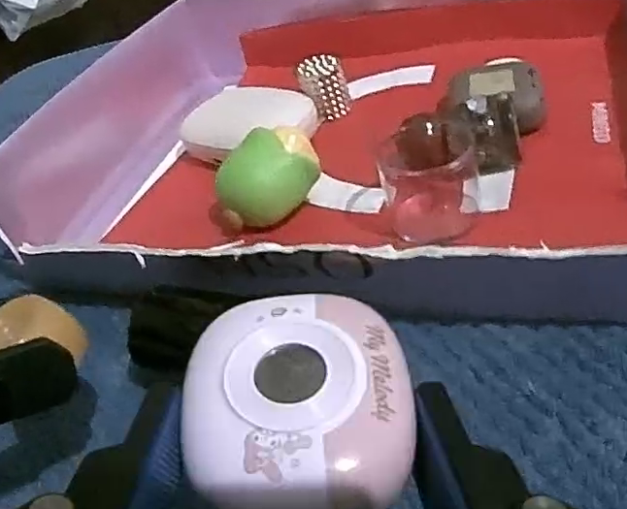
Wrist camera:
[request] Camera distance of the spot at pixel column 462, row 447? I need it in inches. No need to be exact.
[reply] 4 inches
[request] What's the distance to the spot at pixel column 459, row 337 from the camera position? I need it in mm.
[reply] 192 millimeters
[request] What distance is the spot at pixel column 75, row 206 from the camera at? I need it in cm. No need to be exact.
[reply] 31 centimeters
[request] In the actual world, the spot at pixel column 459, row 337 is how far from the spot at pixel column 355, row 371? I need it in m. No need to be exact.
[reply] 0.09 meters
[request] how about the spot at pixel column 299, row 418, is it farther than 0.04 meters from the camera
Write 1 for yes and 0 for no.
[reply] 1
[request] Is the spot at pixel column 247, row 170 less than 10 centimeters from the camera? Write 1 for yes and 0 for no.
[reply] 0
